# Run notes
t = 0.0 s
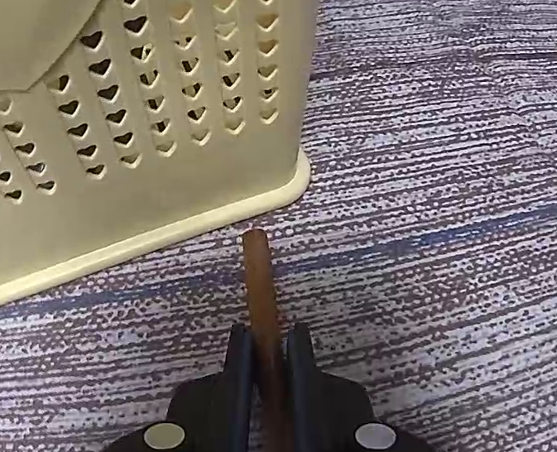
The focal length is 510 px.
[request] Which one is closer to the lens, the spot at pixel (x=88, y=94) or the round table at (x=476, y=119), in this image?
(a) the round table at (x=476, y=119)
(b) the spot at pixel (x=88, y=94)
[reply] (b) the spot at pixel (x=88, y=94)
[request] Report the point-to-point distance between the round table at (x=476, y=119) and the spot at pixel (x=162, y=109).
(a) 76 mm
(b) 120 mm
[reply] (b) 120 mm
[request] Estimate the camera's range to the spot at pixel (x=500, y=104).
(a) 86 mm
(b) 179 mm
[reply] (b) 179 mm
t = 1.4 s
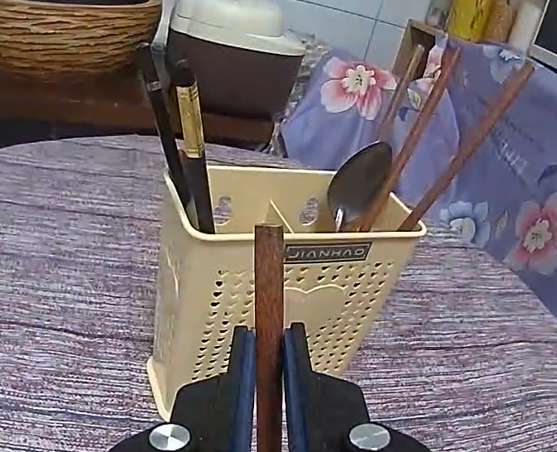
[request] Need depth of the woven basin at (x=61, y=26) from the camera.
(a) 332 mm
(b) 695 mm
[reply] (b) 695 mm
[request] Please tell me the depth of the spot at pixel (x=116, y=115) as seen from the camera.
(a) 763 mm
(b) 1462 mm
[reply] (a) 763 mm
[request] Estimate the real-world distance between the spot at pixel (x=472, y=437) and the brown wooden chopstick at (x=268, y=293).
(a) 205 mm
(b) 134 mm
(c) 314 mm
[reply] (c) 314 mm
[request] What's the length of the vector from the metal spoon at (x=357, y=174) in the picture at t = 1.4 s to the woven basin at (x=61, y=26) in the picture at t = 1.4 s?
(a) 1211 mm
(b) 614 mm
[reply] (b) 614 mm
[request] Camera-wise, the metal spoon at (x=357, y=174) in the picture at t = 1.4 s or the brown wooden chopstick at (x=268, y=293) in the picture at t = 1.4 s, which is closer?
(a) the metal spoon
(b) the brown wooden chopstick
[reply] (b) the brown wooden chopstick
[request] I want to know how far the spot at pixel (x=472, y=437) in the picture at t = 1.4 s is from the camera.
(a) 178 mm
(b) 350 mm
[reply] (b) 350 mm
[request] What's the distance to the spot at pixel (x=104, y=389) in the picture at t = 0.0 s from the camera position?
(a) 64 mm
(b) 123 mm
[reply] (b) 123 mm
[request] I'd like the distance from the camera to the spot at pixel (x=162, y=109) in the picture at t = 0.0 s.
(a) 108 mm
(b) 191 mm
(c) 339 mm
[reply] (a) 108 mm
